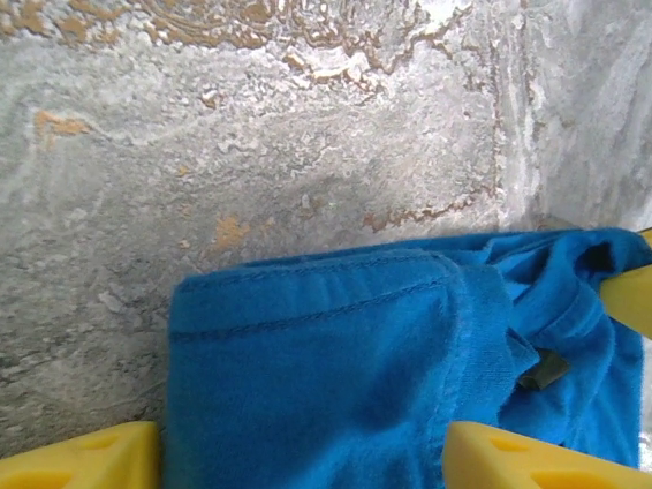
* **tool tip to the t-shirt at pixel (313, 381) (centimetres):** 1.6
